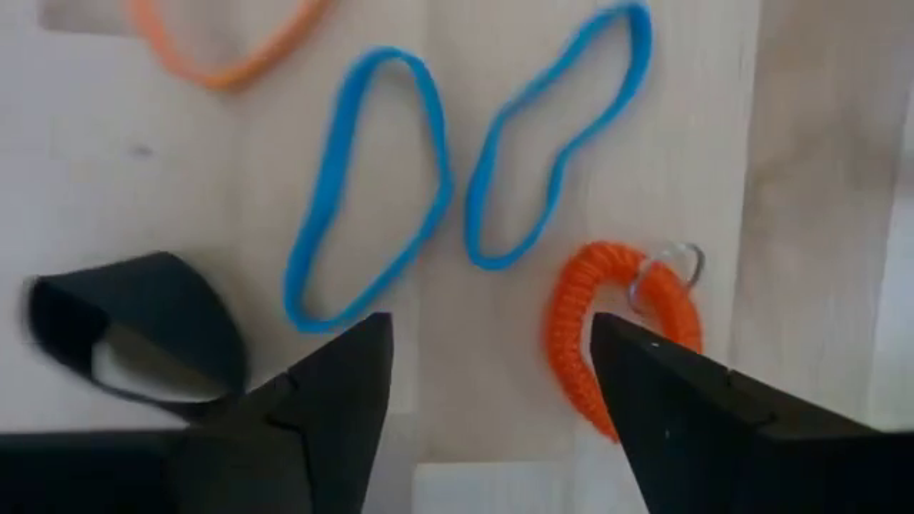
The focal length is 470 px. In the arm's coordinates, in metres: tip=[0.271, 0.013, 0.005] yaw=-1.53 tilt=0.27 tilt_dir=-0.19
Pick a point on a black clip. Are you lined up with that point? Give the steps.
Black clip: pixel (136, 329)
Where the gripper would land: (487, 312)
Offset right in the picture: about -0.084 m
Offset up in the picture: about 0.001 m
Picture right, in the arm's axes = (cos(yaw), sin(yaw)) = (cos(-1.53), sin(-1.53)) = (0.041, -0.999)
Picture up, in the arm's axes = (-sin(yaw), cos(yaw)) = (0.999, 0.041)
Move = offset right * picture right + offset up * picture up = -0.084 * (0.041, -0.999) + 0.001 * (0.999, 0.041) = (-0.002, 0.084) m
Target = tip + move = (0.271, 0.013) + (-0.002, 0.084) = (0.269, 0.097) m
Distance to move = sqrt((-0.002)^2 + 0.084^2) = 0.084 m
Lined up (within 0.02 m)? 0.084 >= 0.02, so no
